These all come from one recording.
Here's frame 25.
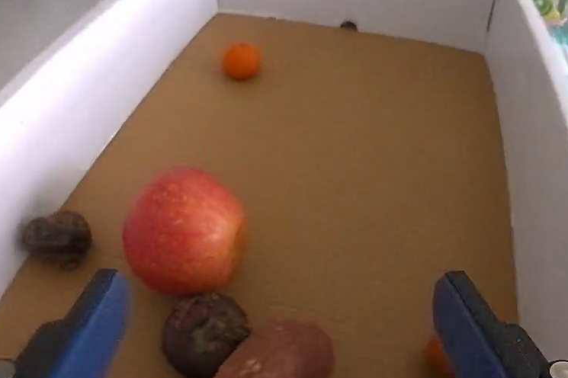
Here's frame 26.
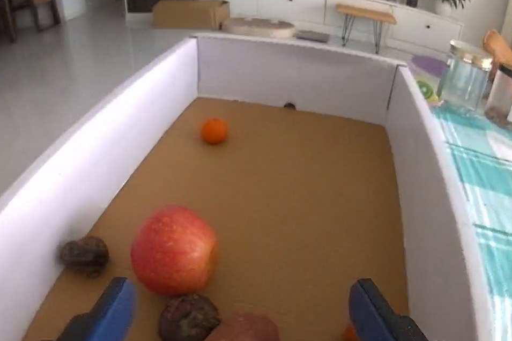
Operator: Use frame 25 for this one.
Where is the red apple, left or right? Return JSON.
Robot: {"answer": "left"}
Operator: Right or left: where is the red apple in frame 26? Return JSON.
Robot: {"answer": "left"}
